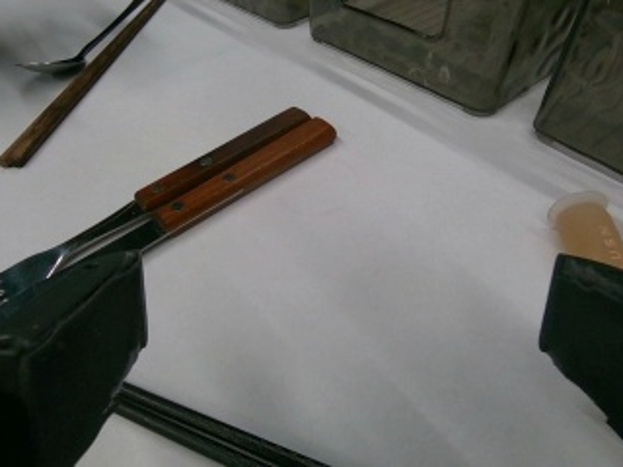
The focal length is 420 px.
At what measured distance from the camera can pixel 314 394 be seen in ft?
0.451

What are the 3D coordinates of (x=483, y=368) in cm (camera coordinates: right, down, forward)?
(5.6, 4.4, 13.9)

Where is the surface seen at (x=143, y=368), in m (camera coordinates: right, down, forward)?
(-0.059, 0.048, 0.147)

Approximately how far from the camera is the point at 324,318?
155 mm

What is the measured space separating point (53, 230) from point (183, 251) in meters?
0.068

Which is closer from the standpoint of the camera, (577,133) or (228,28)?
(577,133)

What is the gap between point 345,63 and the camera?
0.902 feet

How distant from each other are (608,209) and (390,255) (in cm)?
9.5

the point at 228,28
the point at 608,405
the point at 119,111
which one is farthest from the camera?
the point at 228,28

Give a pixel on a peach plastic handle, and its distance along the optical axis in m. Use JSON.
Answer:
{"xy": [592, 234], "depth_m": 0.158}

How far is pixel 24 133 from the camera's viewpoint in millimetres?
245

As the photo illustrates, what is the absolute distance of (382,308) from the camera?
6.15 inches

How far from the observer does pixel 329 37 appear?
285 millimetres

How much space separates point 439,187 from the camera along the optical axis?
0.194 metres

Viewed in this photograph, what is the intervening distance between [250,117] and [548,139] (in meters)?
0.156

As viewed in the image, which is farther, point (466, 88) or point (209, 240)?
point (466, 88)

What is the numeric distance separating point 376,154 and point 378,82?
0.220ft

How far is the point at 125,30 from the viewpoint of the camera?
0.338 m
